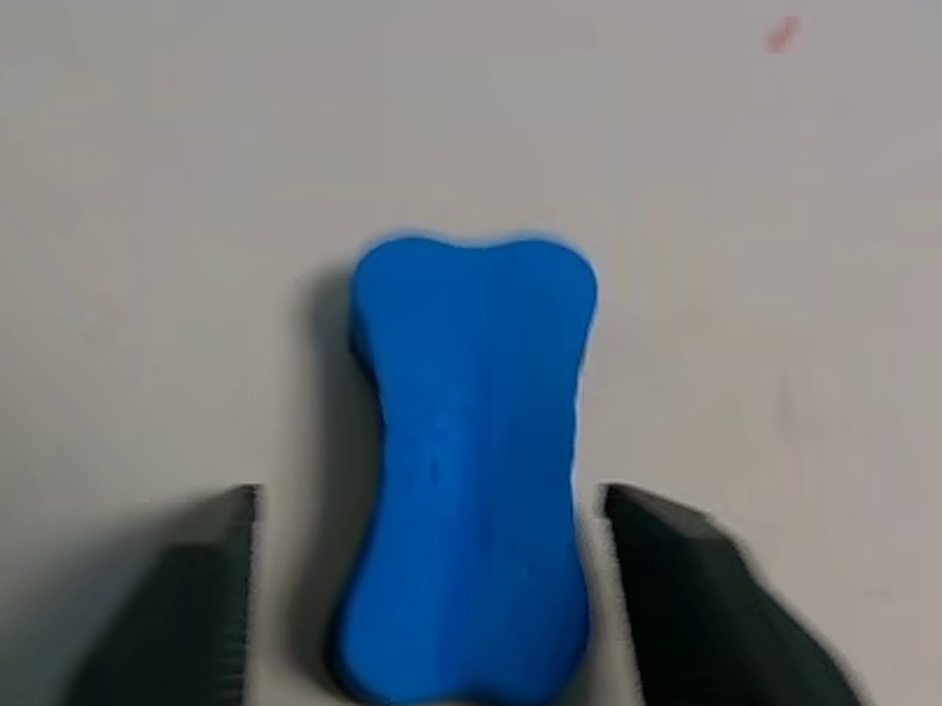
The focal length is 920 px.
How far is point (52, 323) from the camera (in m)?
0.151
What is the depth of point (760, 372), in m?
0.167
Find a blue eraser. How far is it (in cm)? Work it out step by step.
Position in the image: (468, 478)
Endpoints: (458, 699), (469, 243)
Apparent size = sqrt((469 - 458)^2 + (699 - 243)^2) = 456 px
Real size ≈ 7.2 cm
Depth = focal length * real size / apparent size = 920 * 7.2 / 456 = 14.5 cm
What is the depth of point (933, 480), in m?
0.167
